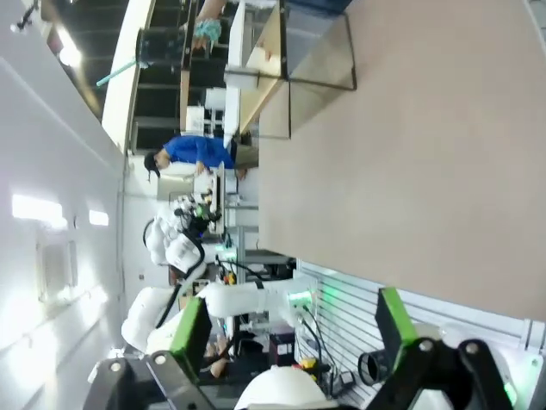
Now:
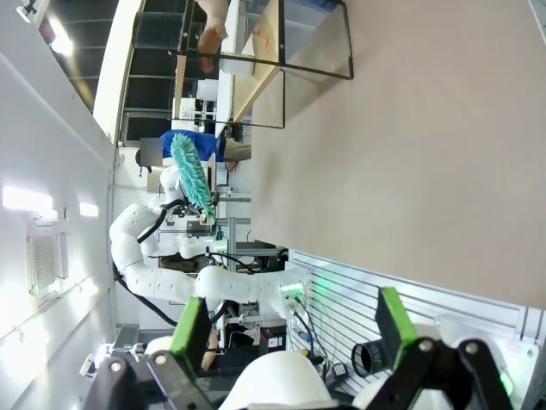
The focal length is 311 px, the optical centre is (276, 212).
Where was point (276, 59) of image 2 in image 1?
[278, 73]
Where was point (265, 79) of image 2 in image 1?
[269, 92]
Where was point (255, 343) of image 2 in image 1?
[264, 350]
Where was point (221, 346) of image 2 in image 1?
[231, 353]
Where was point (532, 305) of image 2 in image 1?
[533, 316]
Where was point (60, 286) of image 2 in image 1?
[70, 293]
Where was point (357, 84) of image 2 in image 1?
[361, 94]
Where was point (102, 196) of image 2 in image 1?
[112, 205]
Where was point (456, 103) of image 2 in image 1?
[457, 114]
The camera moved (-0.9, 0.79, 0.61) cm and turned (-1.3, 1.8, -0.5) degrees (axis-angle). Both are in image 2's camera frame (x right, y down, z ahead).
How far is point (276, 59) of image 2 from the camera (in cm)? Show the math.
Same point in image 1: (278, 73)
Lens distortion: too large to triangulate
Depth by eye ≈ 54.2 cm
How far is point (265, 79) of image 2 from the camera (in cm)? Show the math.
Same point in image 1: (269, 92)
Lens distortion: too large to triangulate
Depth by eye ≈ 62.6 cm
